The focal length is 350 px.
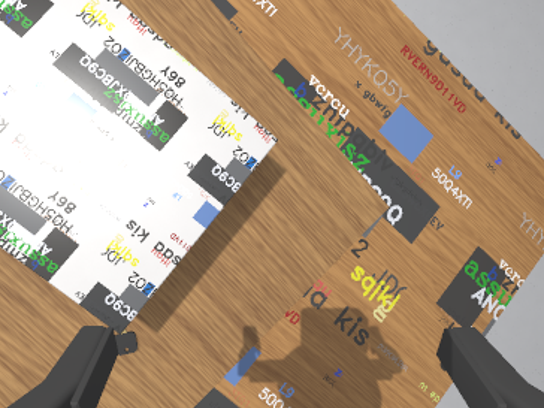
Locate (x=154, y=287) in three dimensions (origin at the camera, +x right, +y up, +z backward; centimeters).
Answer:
(-9.2, -6.5, -26.5)

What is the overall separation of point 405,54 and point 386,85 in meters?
0.044

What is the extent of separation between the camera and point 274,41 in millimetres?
376

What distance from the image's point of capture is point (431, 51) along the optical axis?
0.423 metres

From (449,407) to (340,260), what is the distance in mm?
1419

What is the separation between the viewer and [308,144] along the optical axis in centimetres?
37.8

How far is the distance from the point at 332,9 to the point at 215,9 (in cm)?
12.7

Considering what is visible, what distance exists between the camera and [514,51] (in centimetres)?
157.7

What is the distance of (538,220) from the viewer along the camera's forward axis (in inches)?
17.71

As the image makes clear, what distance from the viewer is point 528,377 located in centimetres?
152.5

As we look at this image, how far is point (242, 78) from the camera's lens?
364 millimetres

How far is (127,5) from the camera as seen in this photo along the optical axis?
1.107ft

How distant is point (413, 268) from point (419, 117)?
0.553ft

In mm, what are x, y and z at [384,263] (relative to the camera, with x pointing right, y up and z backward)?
(121, -66, -396)

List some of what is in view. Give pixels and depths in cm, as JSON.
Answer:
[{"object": "key", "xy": [126, 342], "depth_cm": 31.9}, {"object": "box", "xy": [70, 138], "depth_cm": 25.5}]
